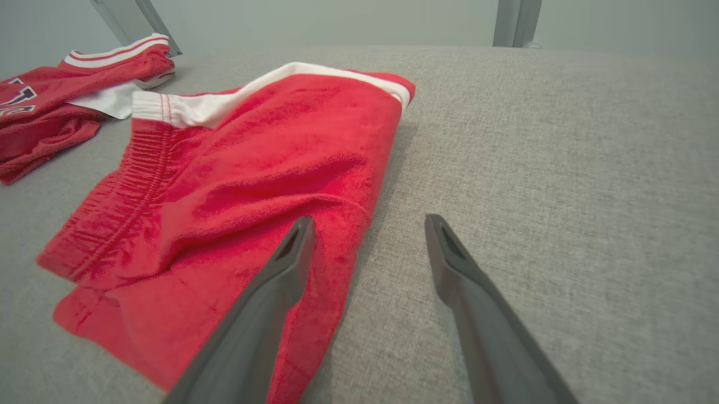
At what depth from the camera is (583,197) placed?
125mm

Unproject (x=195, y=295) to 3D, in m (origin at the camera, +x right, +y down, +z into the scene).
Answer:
(-0.062, 0.036, 0.104)

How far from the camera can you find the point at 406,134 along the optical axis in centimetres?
17.7

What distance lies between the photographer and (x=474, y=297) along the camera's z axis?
0.238 ft

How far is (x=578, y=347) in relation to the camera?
91 millimetres

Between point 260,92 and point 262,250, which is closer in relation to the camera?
point 262,250

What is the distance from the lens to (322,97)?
0.134 meters

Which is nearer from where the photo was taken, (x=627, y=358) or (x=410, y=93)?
(x=627, y=358)

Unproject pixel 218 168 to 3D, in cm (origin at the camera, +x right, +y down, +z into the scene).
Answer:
(-6.4, -1.6, 12.7)

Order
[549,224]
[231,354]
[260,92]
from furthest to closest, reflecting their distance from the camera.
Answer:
[260,92], [549,224], [231,354]

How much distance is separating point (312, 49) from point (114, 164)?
236 millimetres

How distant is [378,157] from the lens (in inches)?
4.84

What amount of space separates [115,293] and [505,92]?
25.0 cm

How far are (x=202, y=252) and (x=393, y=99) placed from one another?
11.2cm

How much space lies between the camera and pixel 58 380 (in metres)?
0.125

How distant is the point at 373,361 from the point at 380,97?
11.5 centimetres

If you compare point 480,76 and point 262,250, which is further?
point 480,76

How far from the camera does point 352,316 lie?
0.112 metres

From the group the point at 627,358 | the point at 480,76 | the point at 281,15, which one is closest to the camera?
the point at 627,358

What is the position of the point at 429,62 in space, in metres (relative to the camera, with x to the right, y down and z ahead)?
(0.064, -0.126, 0.248)

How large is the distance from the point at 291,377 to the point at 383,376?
1.26 inches

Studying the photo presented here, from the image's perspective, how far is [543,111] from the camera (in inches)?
6.69

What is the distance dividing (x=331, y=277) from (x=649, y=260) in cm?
12.4
